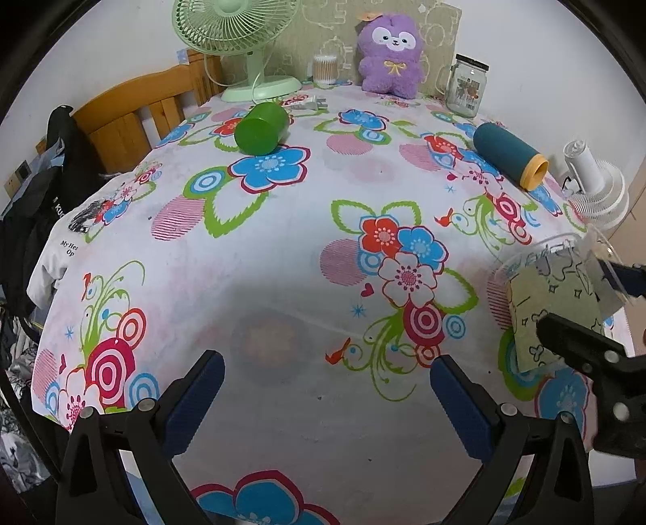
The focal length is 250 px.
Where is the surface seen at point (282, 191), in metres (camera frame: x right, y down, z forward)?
(-0.038, -0.081, 0.207)

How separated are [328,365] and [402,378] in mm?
42

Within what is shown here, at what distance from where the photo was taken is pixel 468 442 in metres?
0.07

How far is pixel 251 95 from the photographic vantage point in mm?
363

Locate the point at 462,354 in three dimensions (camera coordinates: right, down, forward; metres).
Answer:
(0.085, 0.045, 0.133)

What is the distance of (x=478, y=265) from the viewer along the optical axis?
169mm

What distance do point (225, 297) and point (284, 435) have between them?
92 millimetres

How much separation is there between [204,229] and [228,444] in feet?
0.52

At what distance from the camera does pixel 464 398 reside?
0.248ft

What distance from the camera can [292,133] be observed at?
0.896 ft

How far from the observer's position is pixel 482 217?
20.1 centimetres

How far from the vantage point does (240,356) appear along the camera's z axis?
0.431 ft

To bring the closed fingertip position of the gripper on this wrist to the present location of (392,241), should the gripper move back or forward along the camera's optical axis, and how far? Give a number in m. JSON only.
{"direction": "forward", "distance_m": 0.048}

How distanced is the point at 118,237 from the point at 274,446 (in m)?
0.23

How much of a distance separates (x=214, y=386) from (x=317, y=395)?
53 millimetres

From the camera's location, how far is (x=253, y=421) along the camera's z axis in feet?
0.37

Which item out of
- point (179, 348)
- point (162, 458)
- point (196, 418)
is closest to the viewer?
point (162, 458)

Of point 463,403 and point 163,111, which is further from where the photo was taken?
point 163,111

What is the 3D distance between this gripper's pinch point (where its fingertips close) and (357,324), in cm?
2.5

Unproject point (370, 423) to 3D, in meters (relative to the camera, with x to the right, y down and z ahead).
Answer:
(0.023, 0.074, 0.113)

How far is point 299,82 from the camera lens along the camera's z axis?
0.41 m

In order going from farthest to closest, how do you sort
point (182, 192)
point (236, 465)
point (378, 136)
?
point (378, 136) > point (182, 192) > point (236, 465)

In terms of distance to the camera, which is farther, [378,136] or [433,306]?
[378,136]

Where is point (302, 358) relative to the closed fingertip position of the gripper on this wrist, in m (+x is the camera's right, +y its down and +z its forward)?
(-0.012, 0.007, 0.002)

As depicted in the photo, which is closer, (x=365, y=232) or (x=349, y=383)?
(x=349, y=383)

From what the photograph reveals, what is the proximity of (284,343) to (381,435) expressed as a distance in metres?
0.07

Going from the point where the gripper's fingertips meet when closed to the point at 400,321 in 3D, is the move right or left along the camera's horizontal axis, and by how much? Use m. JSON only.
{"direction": "right", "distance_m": 0.046}
